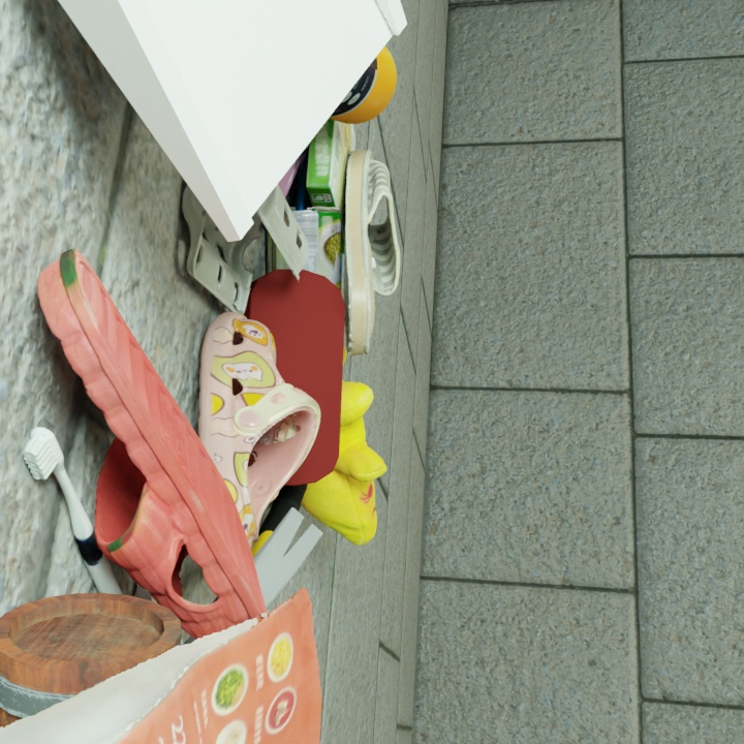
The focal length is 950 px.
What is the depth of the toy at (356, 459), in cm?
91.2
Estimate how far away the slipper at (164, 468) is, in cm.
47.5
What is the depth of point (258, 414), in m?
0.609
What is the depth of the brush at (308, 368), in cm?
77.0
